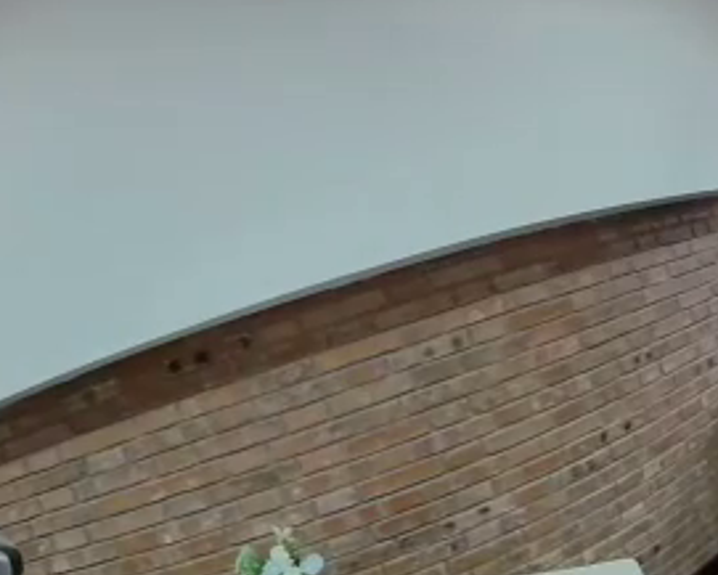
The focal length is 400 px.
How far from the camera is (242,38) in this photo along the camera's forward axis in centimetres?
106.1

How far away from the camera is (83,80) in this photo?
92.7 centimetres

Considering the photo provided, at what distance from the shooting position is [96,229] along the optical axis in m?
0.849

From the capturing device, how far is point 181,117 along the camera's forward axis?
961 mm

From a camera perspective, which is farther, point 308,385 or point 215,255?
point 308,385

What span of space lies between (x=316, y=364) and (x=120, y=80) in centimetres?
91.7

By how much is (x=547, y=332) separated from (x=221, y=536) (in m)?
1.086

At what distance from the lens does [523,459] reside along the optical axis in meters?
1.059

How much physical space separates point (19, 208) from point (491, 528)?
152.0 centimetres

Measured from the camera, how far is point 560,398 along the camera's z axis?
113.1cm

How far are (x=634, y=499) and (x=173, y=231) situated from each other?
1577mm

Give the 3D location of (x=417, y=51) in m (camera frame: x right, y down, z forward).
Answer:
(0.180, -0.686, 1.172)

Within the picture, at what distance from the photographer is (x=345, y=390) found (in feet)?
3.320

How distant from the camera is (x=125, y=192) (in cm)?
88.3

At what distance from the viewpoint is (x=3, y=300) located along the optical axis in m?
0.762

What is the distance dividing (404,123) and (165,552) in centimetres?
129.1

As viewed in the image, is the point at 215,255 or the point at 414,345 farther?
the point at 414,345

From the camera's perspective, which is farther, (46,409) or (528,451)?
(528,451)

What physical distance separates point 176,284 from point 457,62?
1.011 metres

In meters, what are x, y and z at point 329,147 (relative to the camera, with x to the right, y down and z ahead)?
(-0.065, -0.350, 1.023)

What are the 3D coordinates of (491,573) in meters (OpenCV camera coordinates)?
(0.416, 0.782, 0.953)
